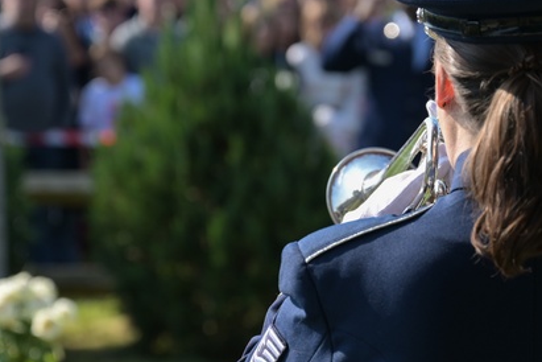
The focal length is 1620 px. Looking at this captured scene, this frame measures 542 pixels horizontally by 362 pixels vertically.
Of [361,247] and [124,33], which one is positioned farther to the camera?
[124,33]

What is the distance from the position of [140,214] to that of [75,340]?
1236 mm

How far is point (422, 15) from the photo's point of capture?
223cm

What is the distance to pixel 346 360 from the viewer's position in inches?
84.4

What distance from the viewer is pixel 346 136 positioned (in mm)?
12012

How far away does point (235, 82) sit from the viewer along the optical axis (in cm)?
998

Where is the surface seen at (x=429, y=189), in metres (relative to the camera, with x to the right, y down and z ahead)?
(0.23, 0.01, 2.34)

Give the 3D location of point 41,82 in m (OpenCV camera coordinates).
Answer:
(-1.73, -0.74, 12.30)

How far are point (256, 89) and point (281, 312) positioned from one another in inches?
307

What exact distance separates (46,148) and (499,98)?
10.8 metres

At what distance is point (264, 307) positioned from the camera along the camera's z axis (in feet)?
32.2

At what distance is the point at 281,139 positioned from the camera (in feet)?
32.3

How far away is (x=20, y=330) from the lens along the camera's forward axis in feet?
20.3

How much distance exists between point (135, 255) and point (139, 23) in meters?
3.35

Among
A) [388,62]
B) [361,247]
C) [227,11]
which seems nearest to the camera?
[361,247]

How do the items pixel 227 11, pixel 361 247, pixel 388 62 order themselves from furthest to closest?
pixel 227 11
pixel 388 62
pixel 361 247

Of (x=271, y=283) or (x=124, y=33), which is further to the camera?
(x=124, y=33)

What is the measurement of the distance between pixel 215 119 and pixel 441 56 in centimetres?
777

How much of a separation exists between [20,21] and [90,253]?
2.00 m

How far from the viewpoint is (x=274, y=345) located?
2232mm

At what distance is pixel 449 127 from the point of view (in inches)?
88.0

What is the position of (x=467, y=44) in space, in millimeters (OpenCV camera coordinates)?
(260, -181, 2144)
